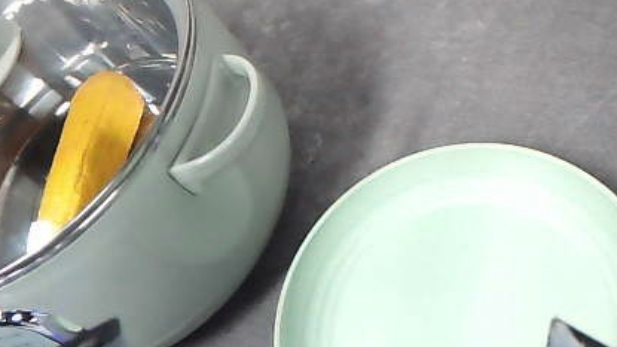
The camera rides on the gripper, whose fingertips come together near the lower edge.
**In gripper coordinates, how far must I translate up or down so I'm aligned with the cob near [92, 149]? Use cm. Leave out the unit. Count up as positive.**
-4.6

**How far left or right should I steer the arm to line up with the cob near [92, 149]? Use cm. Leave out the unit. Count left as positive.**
+15.2

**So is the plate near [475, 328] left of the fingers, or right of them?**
right

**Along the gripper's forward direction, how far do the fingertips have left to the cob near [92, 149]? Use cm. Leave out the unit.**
28.8

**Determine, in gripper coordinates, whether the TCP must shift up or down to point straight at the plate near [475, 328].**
down

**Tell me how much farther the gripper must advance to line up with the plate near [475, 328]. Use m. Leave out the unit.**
0.192

